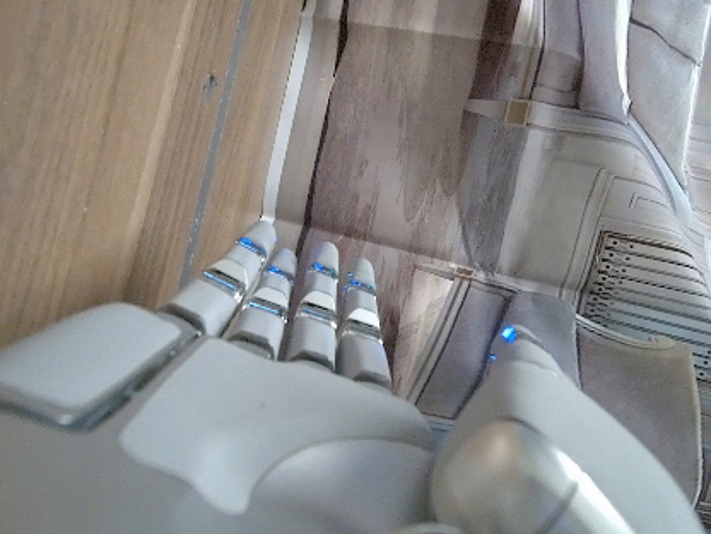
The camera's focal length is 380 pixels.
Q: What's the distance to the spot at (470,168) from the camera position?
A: I'd say 45.9 cm.
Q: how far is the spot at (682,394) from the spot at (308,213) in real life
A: Close to 49.6 cm.
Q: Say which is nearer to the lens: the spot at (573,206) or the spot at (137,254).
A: The spot at (137,254) is closer to the camera.
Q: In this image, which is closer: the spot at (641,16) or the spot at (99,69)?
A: The spot at (99,69), by the look of it.
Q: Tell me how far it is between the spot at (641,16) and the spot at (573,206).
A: 30.7 cm or so.
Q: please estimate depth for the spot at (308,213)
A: Maybe 47.2 cm.
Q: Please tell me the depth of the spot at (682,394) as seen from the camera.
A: 44.1 cm.
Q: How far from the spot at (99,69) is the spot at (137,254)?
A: About 8.3 cm, straight-line.
